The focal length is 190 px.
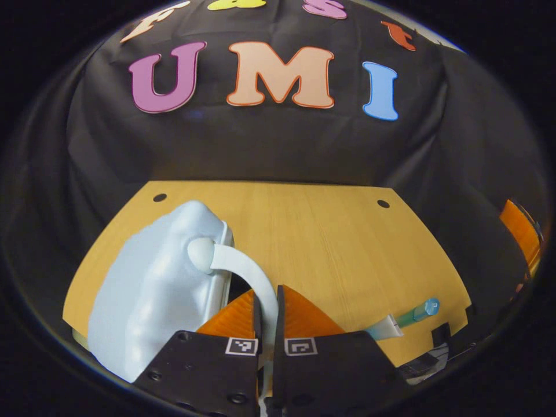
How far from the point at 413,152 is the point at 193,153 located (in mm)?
900

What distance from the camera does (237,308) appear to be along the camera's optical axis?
102mm

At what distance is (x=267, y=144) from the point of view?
0.59 metres

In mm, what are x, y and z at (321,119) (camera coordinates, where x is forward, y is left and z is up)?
(542, -148, 337)

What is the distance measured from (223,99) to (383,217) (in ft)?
2.23

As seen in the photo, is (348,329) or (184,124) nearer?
(348,329)

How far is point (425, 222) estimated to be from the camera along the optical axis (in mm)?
708

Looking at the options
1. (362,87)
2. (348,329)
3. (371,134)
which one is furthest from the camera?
(371,134)

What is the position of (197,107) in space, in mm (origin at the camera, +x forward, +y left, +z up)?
(468, 253, 368)

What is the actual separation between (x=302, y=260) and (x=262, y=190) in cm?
33.3

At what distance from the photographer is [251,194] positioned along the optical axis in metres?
0.62

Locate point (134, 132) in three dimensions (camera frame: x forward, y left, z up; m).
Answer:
(0.474, 0.524, 0.325)

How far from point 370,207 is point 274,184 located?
0.37 metres

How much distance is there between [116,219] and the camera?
0.45 meters

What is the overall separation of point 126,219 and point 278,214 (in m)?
0.50

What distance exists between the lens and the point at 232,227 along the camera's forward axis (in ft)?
1.57

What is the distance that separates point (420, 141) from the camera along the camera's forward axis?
58.9 centimetres

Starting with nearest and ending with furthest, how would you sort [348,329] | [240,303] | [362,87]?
1. [240,303]
2. [348,329]
3. [362,87]

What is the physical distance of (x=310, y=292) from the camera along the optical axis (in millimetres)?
339

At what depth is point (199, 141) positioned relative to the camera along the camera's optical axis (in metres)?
0.56

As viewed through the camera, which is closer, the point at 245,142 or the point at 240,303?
the point at 240,303

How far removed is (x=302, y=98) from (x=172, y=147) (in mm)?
482
